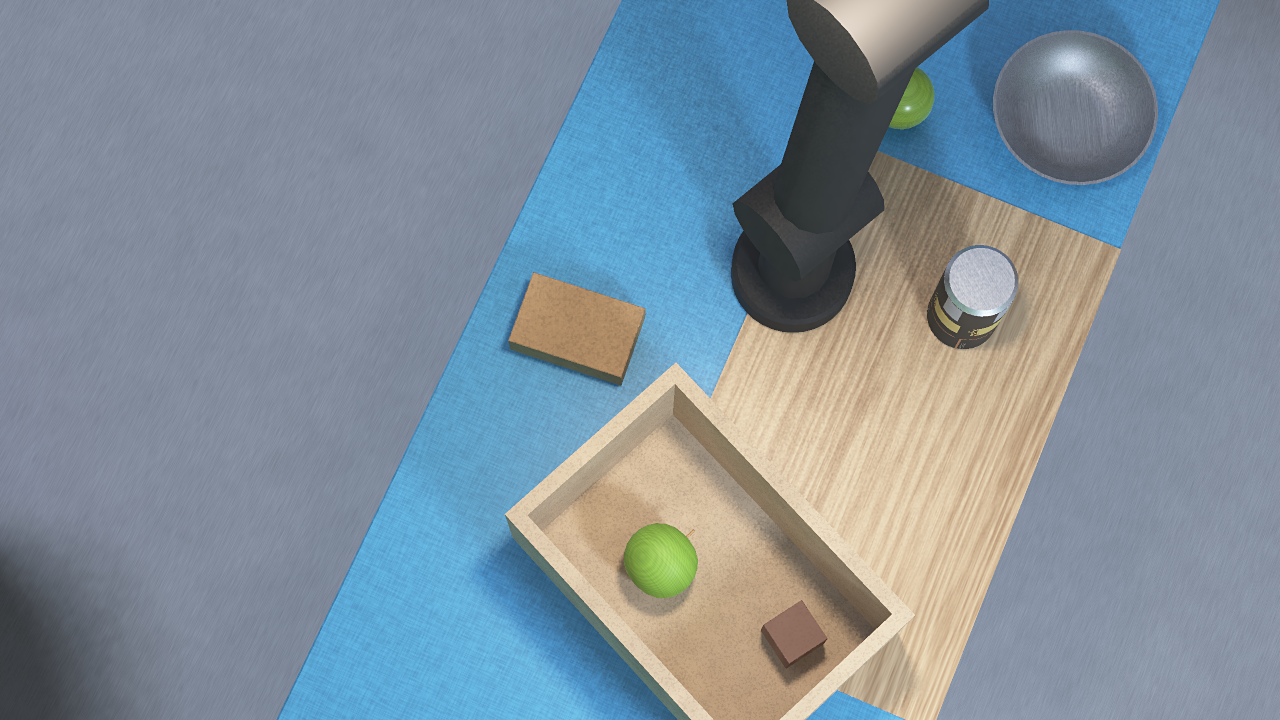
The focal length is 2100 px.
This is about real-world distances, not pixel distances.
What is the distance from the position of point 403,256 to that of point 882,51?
1.618m

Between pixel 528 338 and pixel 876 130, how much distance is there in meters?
0.533

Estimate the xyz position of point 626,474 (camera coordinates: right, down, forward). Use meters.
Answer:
(-0.012, 0.105, 1.931)

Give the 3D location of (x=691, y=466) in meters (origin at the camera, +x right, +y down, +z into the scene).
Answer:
(0.047, 0.098, 1.933)

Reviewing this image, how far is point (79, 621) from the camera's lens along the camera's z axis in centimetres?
272.5

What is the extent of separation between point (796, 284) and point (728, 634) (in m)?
0.322

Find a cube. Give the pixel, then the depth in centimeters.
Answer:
(793, 634), 185.3 centimeters

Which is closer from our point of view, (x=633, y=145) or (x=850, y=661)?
(x=850, y=661)

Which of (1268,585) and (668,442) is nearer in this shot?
(668,442)

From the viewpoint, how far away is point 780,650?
6.070ft

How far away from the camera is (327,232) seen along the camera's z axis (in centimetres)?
285.9

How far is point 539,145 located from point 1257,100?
0.997m

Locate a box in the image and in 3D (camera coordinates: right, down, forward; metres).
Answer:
(577,328), at (-0.058, -0.029, 1.936)

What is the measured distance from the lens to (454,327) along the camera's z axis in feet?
9.270

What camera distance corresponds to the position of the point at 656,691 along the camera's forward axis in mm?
1844

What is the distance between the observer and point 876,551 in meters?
1.917

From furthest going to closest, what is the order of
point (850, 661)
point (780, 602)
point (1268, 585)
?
point (1268, 585)
point (780, 602)
point (850, 661)

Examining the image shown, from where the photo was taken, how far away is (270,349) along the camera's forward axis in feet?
9.243

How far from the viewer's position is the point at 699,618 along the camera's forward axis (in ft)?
6.227
